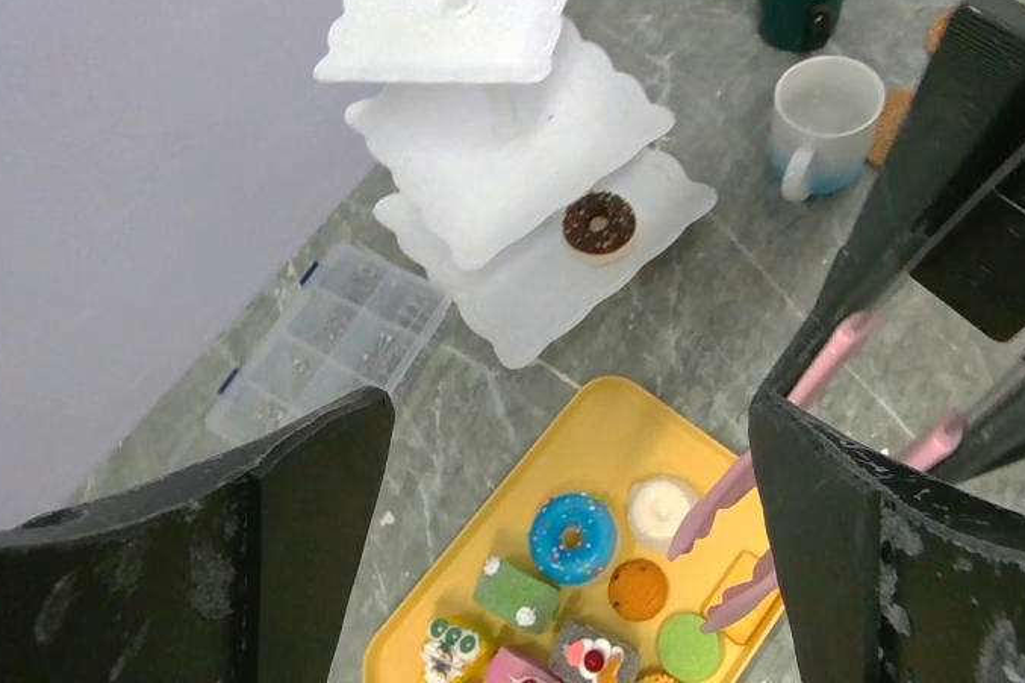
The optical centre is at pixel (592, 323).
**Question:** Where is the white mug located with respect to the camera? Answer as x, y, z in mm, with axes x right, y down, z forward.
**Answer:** [206, -201, 568]

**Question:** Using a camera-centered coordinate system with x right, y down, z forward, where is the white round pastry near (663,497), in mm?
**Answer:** [52, 128, 483]

